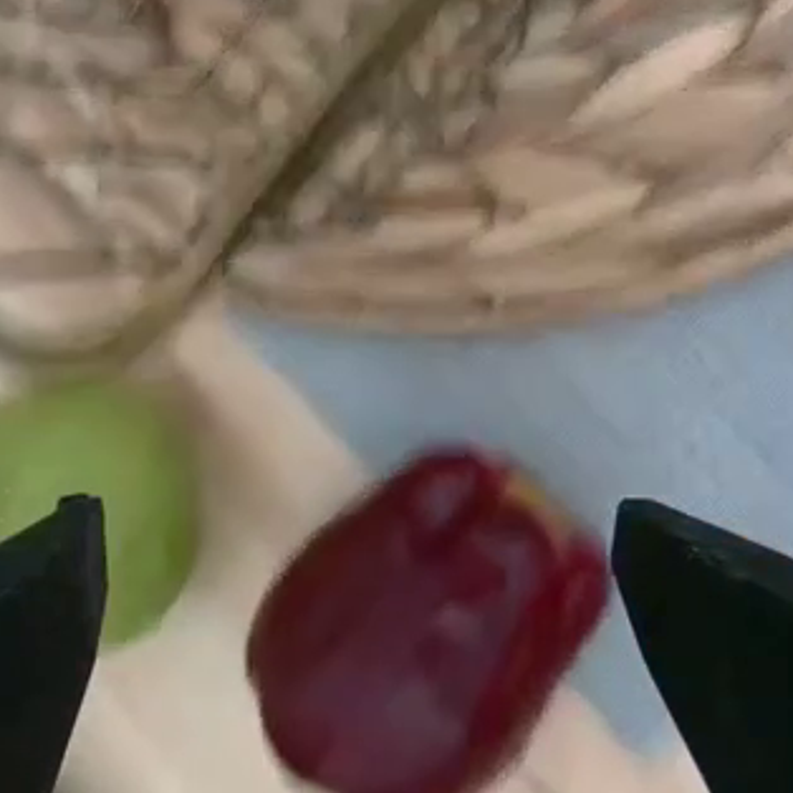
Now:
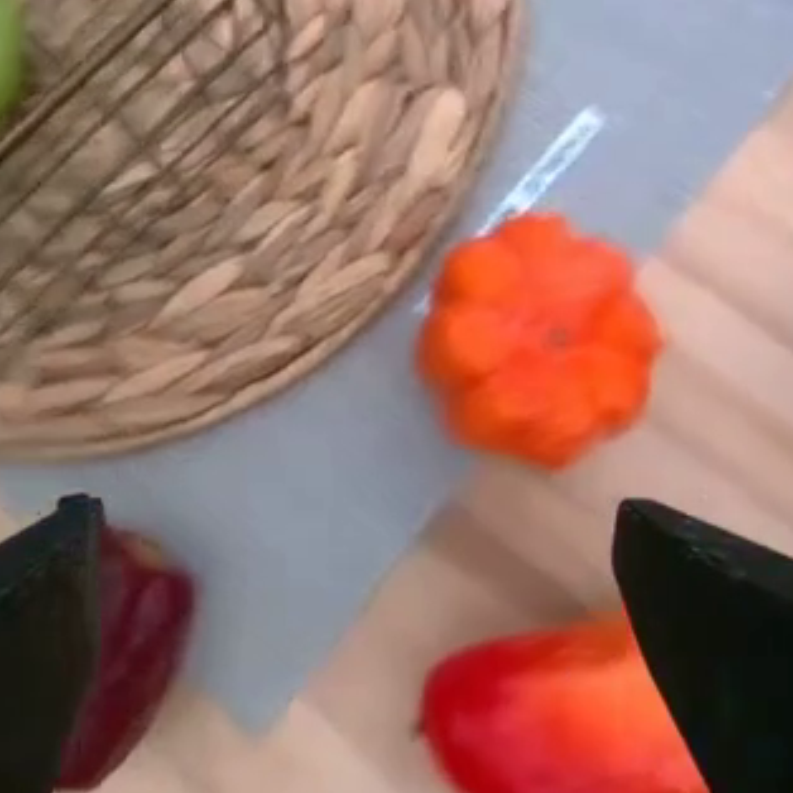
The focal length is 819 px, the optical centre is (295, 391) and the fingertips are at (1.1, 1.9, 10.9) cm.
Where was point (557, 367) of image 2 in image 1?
out of view
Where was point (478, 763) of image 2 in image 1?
out of view
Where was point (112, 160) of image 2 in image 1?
out of view
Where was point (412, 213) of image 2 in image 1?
out of view
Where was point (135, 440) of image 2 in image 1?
[508, 315]
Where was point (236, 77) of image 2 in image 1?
out of view
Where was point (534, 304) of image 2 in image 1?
out of view
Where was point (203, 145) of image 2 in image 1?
out of view
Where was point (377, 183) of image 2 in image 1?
out of view
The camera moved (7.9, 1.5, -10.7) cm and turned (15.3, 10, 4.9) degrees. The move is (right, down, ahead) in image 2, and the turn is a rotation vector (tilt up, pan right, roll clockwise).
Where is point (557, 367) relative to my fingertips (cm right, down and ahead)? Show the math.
In image 1: out of view, so can't triangulate
Estimated depth ≈ 24.3 cm
Right of the camera = (x - centre x) × depth / focal length = (557 - 295) × 24.3 / 819 = 7.8 cm
Down from the camera = (y - centre y) × depth / focal length = (367 - 391) × 24.3 / 819 = -0.7 cm
Offset = (right, down, depth) - fingertips = (7.8, -0.7, 24.3) - (1.1, 1.9, 10.9) = (6.7, -2.6, 13.4) cm
Between the fingers? no
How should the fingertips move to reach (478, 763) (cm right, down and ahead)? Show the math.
In image 1: out of view, so can't triangulate
Estimated depth ≈ 24.0 cm
Right of the camera = (x - centre x) × depth / focal length = (478 - 295) × 24.0 / 819 = 5.4 cm
Down from the camera = (y - centre y) × depth / focal length = (763 - 391) × 24.0 / 819 = 10.9 cm
Offset = (right, down, depth) - fingertips = (5.4, 10.9, 24.0) - (1.1, 1.9, 10.9) = (4.3, 9.0, 13.1) cm
Between the fingers? no
